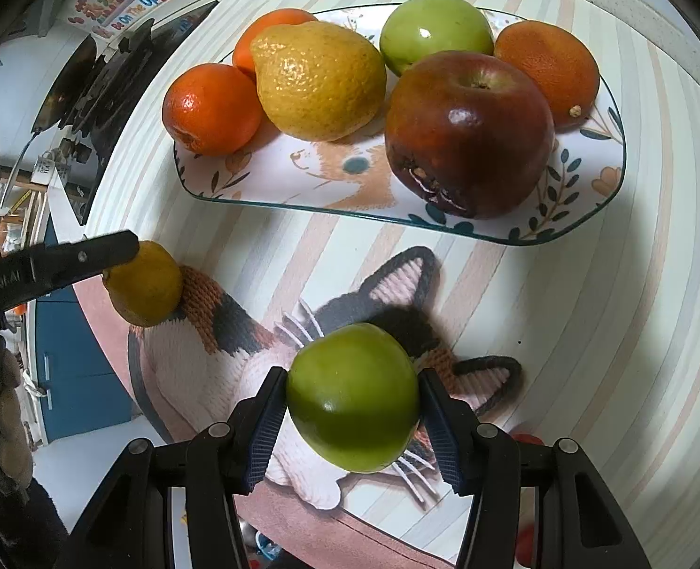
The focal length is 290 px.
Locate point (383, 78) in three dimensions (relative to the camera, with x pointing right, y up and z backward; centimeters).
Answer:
(1.3, 8.2, -9.4)

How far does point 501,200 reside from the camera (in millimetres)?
80

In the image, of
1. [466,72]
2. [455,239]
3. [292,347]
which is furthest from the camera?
[292,347]

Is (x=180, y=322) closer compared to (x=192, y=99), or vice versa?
(x=192, y=99)

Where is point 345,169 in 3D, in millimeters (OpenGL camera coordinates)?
(-2, 55, -132)

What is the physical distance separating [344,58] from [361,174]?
5.6 centimetres

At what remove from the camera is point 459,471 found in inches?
2.29

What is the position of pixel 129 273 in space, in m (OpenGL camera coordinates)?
(-0.127, 0.008, -0.132)

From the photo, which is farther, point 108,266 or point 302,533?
point 302,533

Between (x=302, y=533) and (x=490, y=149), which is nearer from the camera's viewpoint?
(x=490, y=149)

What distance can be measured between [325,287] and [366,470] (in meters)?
0.085

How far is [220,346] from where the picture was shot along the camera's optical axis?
6.33 inches

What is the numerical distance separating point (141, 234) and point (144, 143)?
0.381 feet

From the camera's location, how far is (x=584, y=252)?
3.98 inches

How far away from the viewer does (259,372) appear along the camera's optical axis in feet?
0.492

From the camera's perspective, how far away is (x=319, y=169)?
0.448ft

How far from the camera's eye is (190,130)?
0.118 metres

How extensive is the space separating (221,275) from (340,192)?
0.302 feet

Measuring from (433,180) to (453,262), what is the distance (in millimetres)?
48

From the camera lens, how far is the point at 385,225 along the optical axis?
13.3 centimetres

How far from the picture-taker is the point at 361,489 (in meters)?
0.125

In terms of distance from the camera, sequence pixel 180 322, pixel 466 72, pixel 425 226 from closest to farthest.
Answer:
pixel 466 72 < pixel 425 226 < pixel 180 322

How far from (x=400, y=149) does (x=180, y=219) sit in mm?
172
